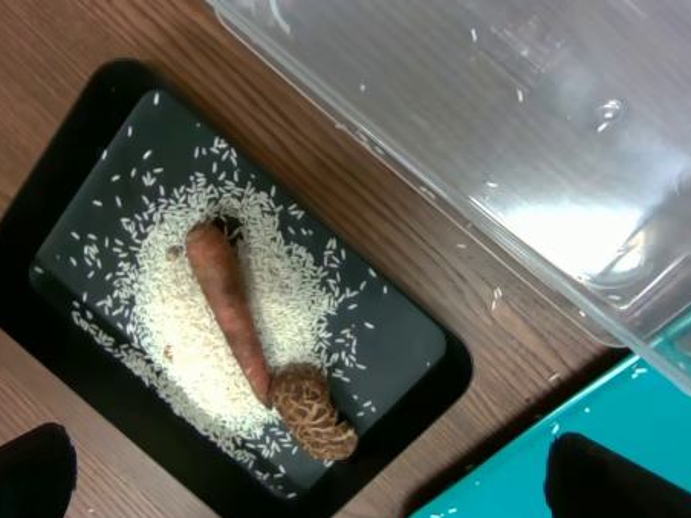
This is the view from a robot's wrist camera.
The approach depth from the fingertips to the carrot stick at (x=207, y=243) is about 20.4 cm.
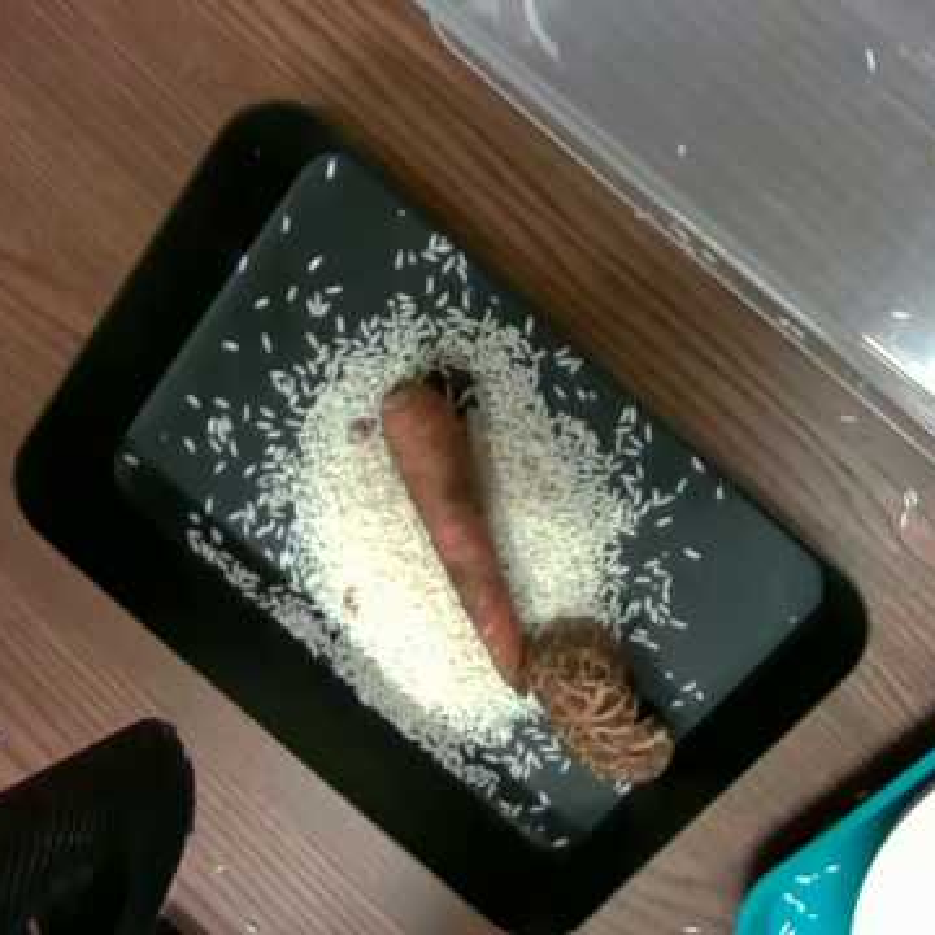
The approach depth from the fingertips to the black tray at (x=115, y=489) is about 23.6 cm.
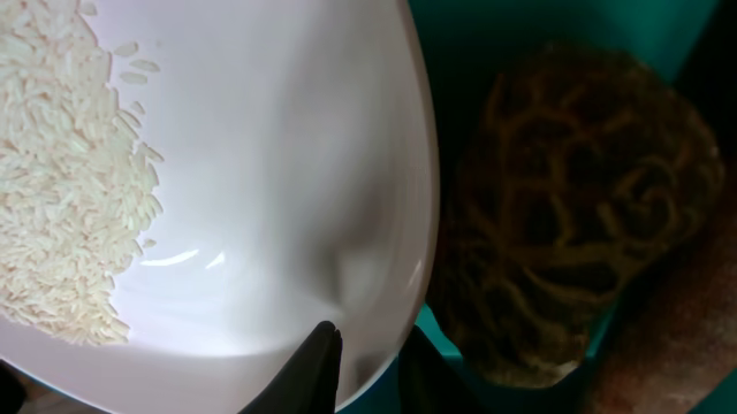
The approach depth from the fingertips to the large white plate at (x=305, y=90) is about 1.6 cm.
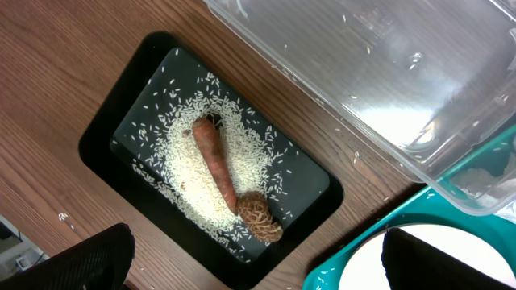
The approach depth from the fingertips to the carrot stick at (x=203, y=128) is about 20.4 cm.
